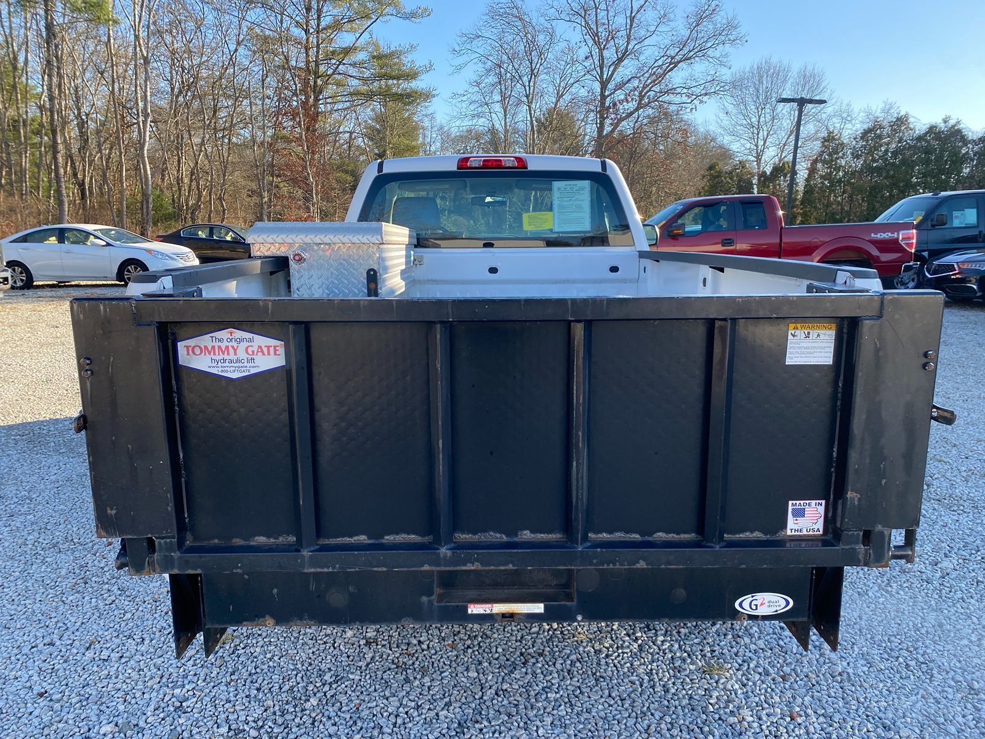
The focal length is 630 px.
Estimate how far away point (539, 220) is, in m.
4.270
